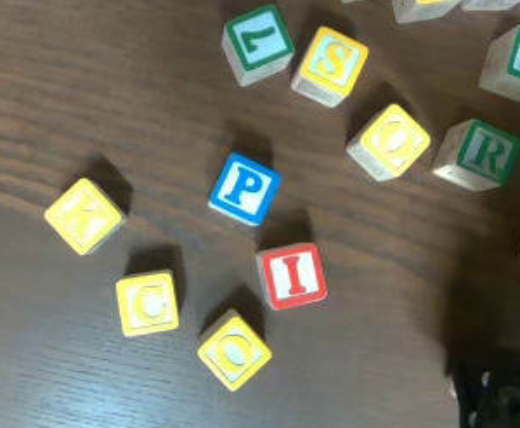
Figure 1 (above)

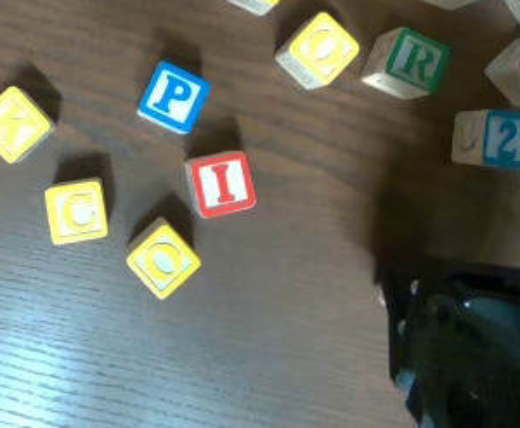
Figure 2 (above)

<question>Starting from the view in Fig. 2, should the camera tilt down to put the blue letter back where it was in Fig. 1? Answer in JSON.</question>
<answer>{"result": "no"}</answer>
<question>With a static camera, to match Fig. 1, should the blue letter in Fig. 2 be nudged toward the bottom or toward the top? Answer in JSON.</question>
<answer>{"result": "toward the bottom"}</answer>
